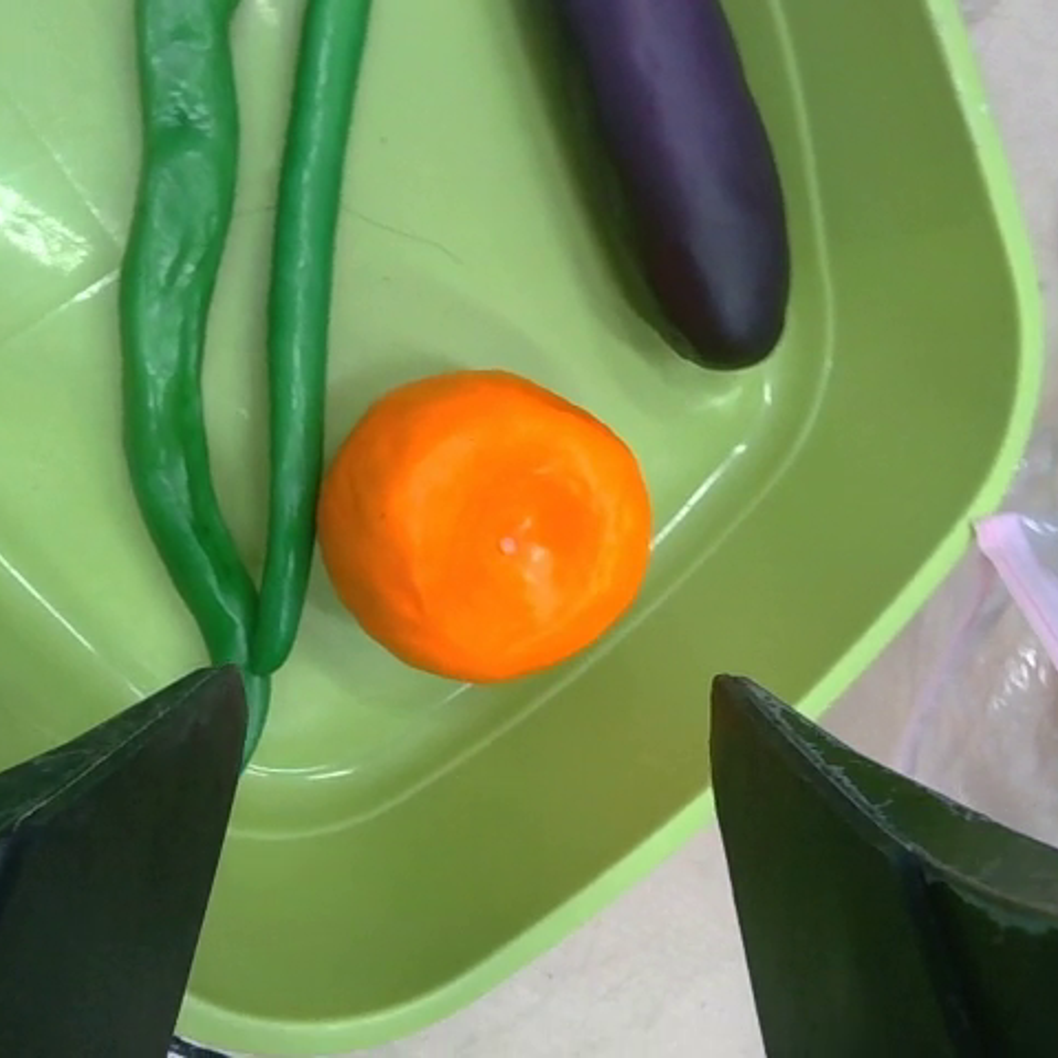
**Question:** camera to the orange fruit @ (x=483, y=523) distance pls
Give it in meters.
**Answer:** The estimated depth of the orange fruit @ (x=483, y=523) from the camera is 0.214 meters.

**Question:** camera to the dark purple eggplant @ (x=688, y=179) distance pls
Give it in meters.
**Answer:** The estimated depth of the dark purple eggplant @ (x=688, y=179) from the camera is 0.240 meters.

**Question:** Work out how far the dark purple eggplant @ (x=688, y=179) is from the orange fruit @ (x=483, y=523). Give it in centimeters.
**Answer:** The dark purple eggplant @ (x=688, y=179) and the orange fruit @ (x=483, y=523) sit about 10.4 centimeters from each other.

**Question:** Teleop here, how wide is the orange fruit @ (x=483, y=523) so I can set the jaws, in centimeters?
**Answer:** The orange fruit @ (x=483, y=523) measures 8.2 centimeters across.

